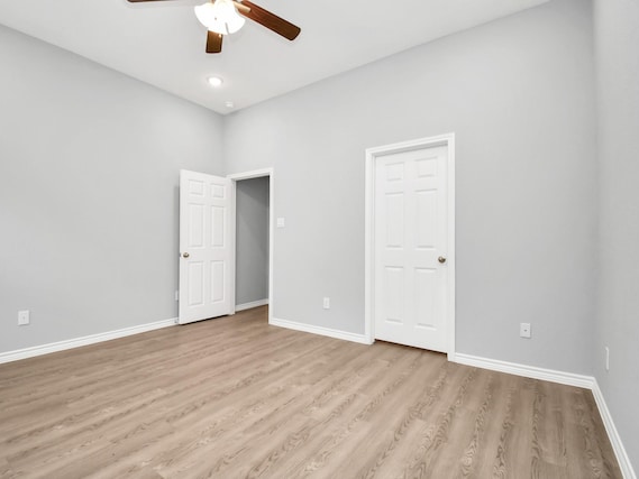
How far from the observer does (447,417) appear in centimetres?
205

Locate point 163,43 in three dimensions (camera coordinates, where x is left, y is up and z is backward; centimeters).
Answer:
(160, 201, -315)

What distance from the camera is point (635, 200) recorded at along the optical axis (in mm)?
1528

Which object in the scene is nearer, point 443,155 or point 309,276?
point 443,155

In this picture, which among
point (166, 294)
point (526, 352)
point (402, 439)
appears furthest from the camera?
point (166, 294)

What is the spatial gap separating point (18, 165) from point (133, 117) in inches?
53.2

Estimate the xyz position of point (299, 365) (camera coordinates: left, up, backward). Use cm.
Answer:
(19, -115, -288)

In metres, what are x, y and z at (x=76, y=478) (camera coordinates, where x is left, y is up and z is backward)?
(1.13, -1.12, -1.42)

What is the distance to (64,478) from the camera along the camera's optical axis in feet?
4.64

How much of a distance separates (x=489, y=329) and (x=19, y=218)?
14.7 ft

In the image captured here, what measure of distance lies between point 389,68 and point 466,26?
775 millimetres

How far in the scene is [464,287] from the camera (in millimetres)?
2999

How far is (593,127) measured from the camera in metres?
2.51

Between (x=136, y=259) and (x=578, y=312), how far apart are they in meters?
4.49

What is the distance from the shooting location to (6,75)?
9.28ft

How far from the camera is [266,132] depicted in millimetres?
4417

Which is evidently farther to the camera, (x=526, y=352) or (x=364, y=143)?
(x=364, y=143)

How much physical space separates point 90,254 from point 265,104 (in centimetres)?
293

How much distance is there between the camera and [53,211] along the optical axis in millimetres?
3111

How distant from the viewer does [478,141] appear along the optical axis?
2.95 meters

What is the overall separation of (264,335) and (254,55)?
3.17m

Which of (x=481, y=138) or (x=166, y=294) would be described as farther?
(x=166, y=294)

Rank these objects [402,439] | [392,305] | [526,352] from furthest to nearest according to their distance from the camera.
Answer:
[392,305] → [526,352] → [402,439]
